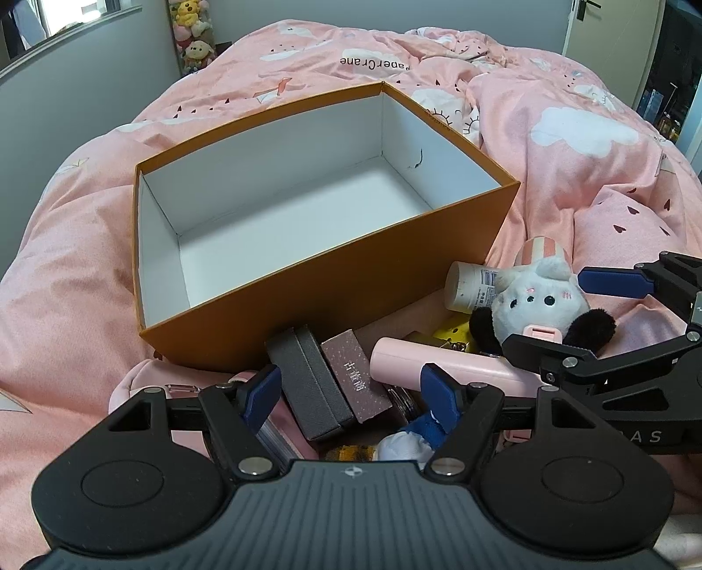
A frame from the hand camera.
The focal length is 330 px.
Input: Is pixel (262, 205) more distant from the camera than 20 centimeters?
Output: Yep
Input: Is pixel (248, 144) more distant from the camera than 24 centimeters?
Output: Yep
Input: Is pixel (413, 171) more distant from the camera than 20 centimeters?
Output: Yep
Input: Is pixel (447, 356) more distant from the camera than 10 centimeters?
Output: Yep
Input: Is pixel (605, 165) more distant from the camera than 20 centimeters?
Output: Yep
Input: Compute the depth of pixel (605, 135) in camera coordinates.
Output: 280 millimeters
